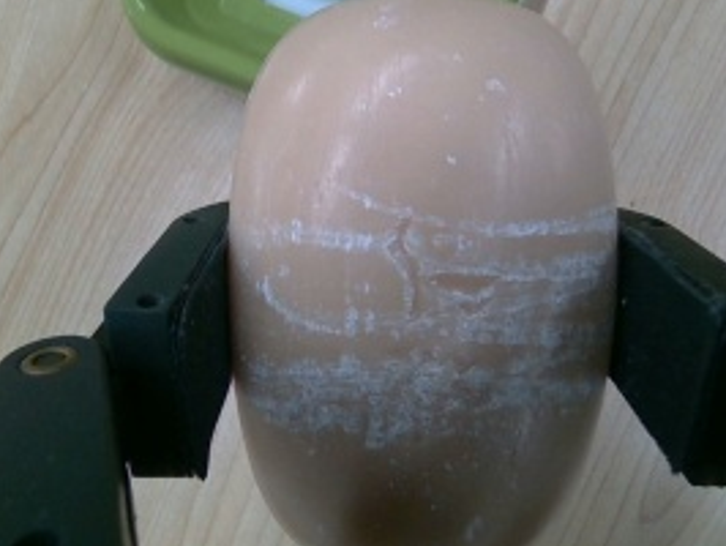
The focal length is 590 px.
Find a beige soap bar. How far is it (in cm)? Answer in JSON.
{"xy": [424, 208], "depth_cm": 6.4}
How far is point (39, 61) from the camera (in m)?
0.179
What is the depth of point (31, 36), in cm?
17.9
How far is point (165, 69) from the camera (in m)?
0.175
